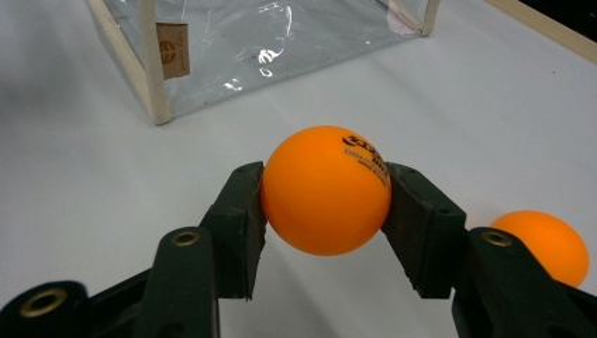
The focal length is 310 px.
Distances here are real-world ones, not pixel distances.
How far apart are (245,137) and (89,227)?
96 millimetres

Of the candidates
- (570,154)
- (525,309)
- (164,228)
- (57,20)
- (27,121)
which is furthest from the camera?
(57,20)

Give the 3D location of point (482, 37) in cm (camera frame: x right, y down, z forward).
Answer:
(17.5, -12.5, 28.8)

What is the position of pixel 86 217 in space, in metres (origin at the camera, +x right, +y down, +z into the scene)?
(-0.107, 0.025, 0.154)

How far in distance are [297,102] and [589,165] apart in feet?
0.663

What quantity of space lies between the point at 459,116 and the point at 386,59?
75 mm

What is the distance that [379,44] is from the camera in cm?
26.6

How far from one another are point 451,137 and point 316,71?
10.9 cm

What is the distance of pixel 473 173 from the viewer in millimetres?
192

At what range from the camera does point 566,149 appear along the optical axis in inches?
8.35

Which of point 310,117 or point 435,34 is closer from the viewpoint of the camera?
point 310,117

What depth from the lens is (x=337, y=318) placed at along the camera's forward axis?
0.452ft

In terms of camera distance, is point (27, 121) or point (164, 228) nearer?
point (164, 228)

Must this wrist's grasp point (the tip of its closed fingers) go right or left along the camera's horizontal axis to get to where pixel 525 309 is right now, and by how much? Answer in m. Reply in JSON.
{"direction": "right", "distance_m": 0.027}

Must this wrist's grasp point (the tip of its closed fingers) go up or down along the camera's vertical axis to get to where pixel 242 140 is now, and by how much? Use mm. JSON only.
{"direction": "up", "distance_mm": 24}

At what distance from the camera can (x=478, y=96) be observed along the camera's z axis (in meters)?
0.237

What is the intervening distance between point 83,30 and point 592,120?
1.314 feet

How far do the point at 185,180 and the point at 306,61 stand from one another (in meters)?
0.136

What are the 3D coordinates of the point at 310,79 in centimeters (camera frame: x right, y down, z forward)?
(0.9, -6.7, 23.1)

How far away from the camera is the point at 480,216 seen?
0.576 feet

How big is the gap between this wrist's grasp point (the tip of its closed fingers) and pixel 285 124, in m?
0.098

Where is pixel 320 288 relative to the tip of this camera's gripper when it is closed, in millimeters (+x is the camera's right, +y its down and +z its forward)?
(2, 50, 33)

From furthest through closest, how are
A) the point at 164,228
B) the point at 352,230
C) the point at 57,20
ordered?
the point at 57,20
the point at 164,228
the point at 352,230

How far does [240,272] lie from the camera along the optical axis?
6.8cm

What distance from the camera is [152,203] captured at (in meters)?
0.162

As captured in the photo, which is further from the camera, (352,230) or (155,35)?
(155,35)

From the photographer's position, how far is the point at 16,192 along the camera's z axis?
6.23 inches
